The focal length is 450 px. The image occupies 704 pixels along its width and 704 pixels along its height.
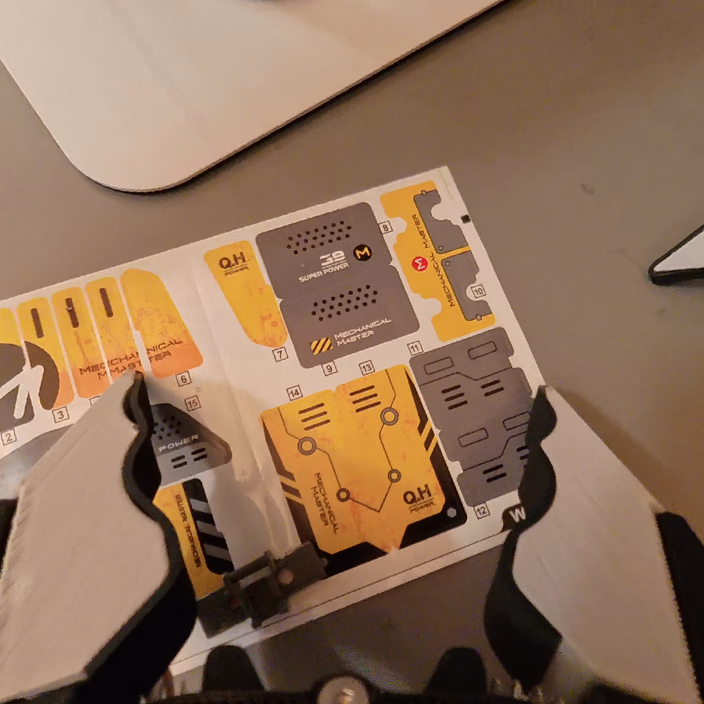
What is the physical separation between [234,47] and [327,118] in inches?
1.66

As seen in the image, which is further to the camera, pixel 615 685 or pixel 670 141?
pixel 670 141

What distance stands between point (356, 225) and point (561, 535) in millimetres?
123

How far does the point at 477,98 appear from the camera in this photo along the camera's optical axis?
0.185 metres

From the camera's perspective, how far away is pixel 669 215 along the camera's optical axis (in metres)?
0.172

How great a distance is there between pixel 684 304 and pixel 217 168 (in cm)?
17.1

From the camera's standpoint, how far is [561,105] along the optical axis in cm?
18.6

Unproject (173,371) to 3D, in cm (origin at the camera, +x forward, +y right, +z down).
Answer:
(14.6, -5.8, 0.8)

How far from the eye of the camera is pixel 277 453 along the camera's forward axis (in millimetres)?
138

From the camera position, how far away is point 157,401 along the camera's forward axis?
0.466ft

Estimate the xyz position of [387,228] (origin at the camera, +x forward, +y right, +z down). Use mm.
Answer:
(166, 12, -41)

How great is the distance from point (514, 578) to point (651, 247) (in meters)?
0.149

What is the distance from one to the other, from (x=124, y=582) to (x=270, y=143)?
0.155 metres

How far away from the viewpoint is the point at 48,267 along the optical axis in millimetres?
155

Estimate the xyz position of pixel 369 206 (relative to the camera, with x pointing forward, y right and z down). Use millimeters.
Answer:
(168, 6, -49)

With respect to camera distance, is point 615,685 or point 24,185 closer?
point 615,685

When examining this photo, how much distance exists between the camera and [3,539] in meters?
0.076

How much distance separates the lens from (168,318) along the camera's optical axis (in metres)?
0.151

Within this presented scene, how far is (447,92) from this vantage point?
0.185 metres
